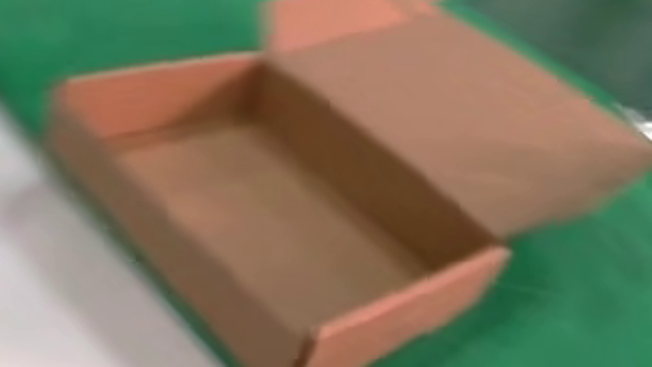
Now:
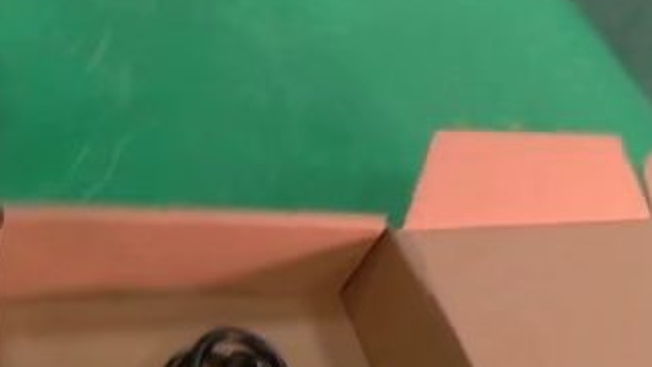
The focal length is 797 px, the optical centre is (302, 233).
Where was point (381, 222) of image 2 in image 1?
[255, 53]
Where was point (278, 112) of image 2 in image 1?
[161, 29]
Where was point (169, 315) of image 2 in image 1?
[158, 143]
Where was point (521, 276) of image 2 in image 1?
[348, 59]
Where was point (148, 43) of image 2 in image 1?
[59, 11]
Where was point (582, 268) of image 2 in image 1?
[381, 46]
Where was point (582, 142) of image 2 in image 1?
out of view
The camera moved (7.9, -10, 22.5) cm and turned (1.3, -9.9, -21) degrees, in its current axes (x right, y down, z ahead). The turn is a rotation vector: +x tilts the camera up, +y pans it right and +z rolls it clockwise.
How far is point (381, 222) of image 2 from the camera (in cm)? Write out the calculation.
Match in image 1: (255, 53)
Lens distortion: small
Without the rotation = (255, 53) rotated by (-1.3, 9.9, 21) degrees = (455, 90)
Shift in y = 90 − 222 = -132 px
Pixels from centre = 90 − 233 = -143 px
Depth = (focal length × move down − pixels from centre × move ahead) ÷ shift = (797 × (-10) − (-143) × 22.5) ÷ (-132) = (-7970 − (-3217.5)) ÷ (-132) = -4752.5 ÷ (-132) = 36.0 cm
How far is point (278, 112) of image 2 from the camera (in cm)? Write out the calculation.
Match in image 1: (161, 29)
Lens distortion: small
Without the rotation = (161, 29) rotated by (-1.3, 9.9, 21) degrees = (375, 38)
Shift in x = 375 − 278 = 97 px
Pixels from centre = 375 − 302 = 73 px
Depth = (focal length × move right − pixels from centre × move ahead) ÷ shift = (797 × 7.9 − 73 × 22.5) ÷ 97 = (6296.3 − 1642.5) ÷ 97 = 4653.8 ÷ 97 = 48.0 cm
